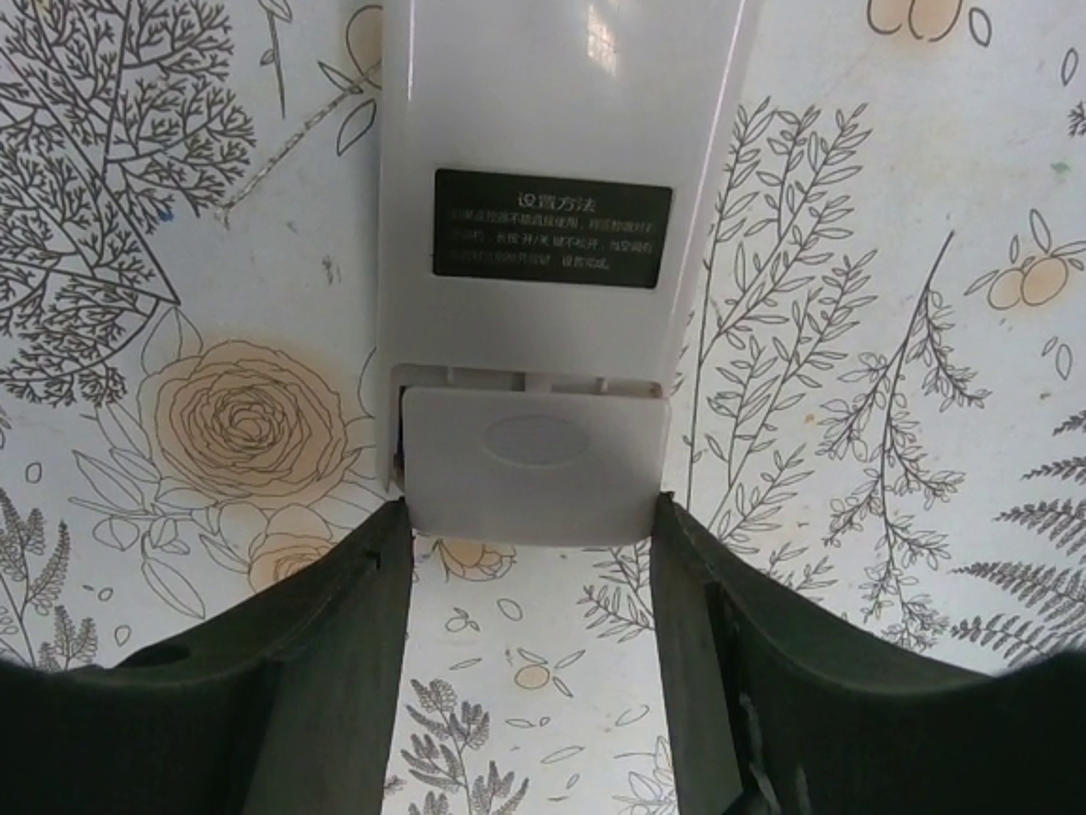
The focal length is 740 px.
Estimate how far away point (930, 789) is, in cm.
4.7
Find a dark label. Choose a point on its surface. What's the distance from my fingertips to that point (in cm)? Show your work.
Where the fingertips would meet: pixel (534, 515), depth: about 14.9 cm
Dark label: pixel (505, 224), depth: about 11.7 cm
Forward = object depth - fingertip depth = 11.7 - 14.9 = -3.2 cm
Right of the fingertips: about -0.4 cm
Down from the fingertips: about -5.0 cm
Straight-line distance = sqrt(forward^2 + right^2 + down^2) = sqrt((-3.2)^2 + (-0.4)^2 + (-5.0)^2) = 5.9 cm
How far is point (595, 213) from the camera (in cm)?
11.7
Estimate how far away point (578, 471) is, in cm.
14.0
